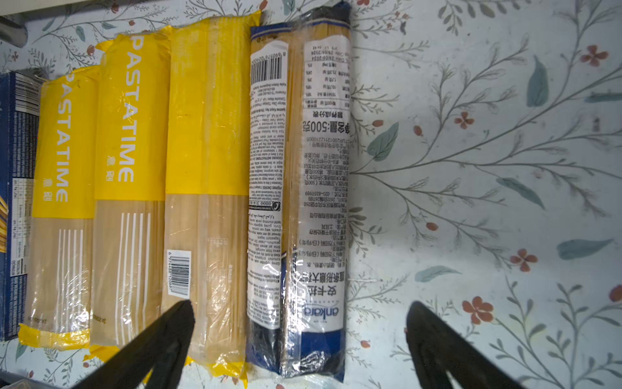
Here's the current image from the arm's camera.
shift to point the jaws at the yellow bag @ <55, 326> = left: 24.4 cm / down: 12.6 cm
